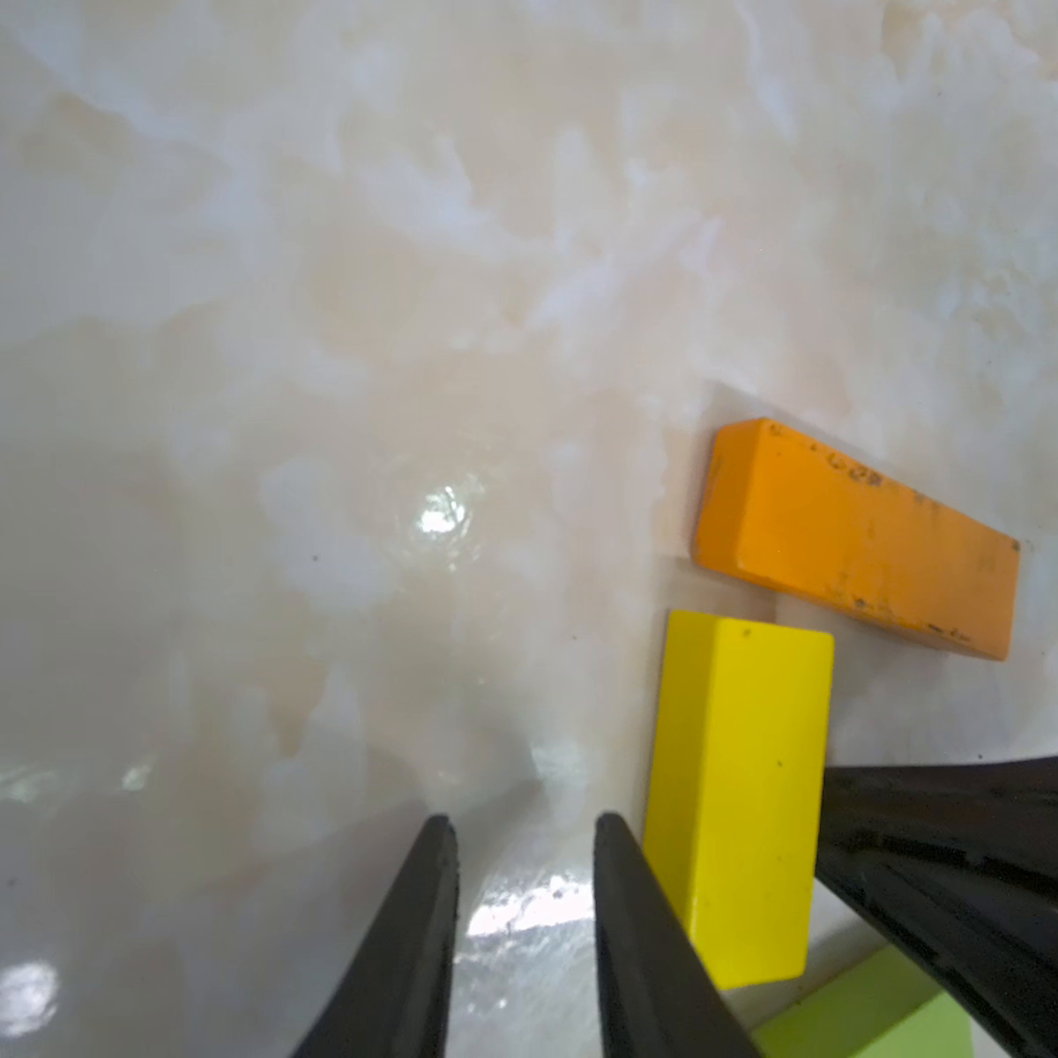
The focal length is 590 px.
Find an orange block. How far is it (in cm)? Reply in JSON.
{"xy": [815, 526], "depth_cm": 11.6}
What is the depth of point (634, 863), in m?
0.082
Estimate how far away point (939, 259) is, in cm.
15.7
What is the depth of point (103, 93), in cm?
8.3
